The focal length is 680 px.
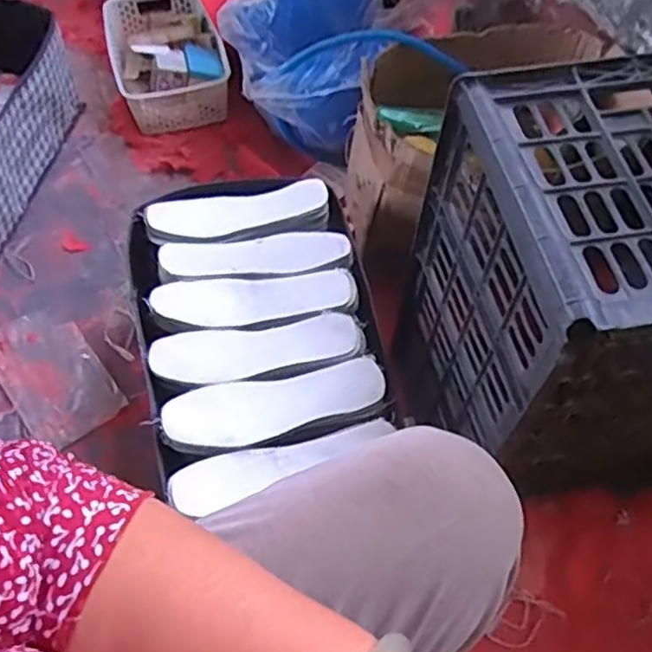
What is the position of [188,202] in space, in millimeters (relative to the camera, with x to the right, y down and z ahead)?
(-182, -162, 913)

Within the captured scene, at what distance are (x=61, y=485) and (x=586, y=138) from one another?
19.45 inches

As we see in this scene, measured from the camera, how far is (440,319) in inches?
30.81

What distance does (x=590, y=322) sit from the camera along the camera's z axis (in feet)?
1.572

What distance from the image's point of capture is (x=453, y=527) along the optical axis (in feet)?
1.341

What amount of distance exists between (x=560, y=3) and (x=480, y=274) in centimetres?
67.9

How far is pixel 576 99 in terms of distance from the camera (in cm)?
60.8

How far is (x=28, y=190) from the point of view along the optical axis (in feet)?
3.709

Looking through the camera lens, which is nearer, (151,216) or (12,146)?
(151,216)

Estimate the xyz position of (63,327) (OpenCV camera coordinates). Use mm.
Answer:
(-389, 4, 1012)

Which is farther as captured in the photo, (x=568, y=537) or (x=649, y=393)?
(x=568, y=537)

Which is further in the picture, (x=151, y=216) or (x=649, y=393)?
(x=151, y=216)

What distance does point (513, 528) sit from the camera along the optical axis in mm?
438

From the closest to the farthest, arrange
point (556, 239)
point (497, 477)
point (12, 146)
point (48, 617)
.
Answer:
1. point (48, 617)
2. point (497, 477)
3. point (556, 239)
4. point (12, 146)

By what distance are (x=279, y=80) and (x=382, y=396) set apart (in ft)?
1.866

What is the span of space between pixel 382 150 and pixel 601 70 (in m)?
0.313

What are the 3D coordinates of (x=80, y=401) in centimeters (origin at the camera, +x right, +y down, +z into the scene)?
(-34.2, 10.6, 94.7)

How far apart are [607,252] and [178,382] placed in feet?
1.477

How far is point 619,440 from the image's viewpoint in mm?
736

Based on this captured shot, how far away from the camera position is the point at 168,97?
3.969ft

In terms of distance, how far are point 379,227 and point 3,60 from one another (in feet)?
2.808

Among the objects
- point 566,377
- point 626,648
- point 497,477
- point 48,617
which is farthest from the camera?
point 626,648

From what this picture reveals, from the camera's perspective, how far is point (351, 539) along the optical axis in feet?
1.324
